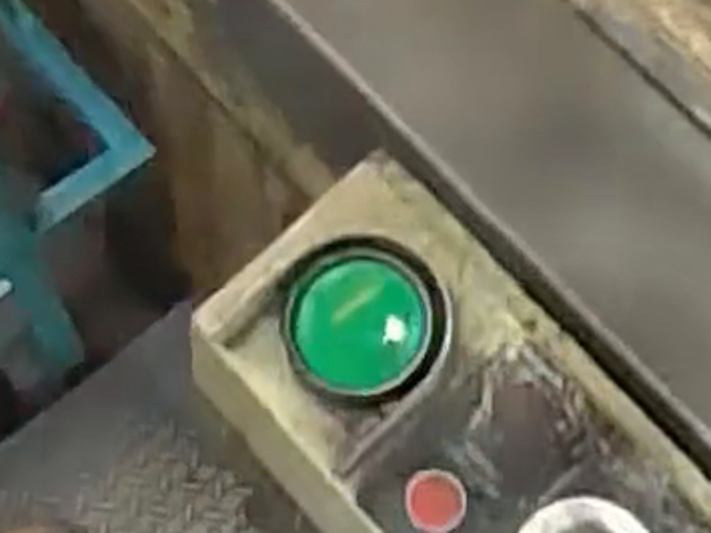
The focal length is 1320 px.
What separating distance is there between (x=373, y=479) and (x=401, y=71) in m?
0.22

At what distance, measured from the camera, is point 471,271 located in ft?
2.18

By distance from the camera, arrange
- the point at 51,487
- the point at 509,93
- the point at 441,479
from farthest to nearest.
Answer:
the point at 51,487
the point at 509,93
the point at 441,479

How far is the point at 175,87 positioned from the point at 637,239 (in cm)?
48.6

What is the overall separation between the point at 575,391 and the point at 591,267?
75mm

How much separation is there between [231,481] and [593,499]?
0.74 m

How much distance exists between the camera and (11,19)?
43.64 inches

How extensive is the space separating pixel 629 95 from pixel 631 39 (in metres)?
0.03

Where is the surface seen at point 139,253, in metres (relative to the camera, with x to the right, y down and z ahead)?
(-0.264, -0.016, 1.606)

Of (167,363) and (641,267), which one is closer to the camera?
(641,267)

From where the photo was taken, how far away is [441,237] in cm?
66.9

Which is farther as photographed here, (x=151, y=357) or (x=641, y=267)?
(x=151, y=357)

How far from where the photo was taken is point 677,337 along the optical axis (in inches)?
26.72

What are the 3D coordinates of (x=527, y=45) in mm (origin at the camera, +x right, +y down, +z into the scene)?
(90, -116, 704)

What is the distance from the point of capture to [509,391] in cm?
65.3

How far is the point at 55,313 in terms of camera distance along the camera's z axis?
145.8 centimetres

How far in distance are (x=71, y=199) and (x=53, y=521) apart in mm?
364

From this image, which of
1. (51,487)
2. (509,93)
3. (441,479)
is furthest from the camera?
(51,487)

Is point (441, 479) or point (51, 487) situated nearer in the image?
point (441, 479)

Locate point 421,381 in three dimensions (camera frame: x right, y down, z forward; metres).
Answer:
(0.032, 0.057, 0.658)

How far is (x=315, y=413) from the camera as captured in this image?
0.66 meters

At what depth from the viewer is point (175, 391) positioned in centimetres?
136.8

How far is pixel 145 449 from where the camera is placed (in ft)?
4.37
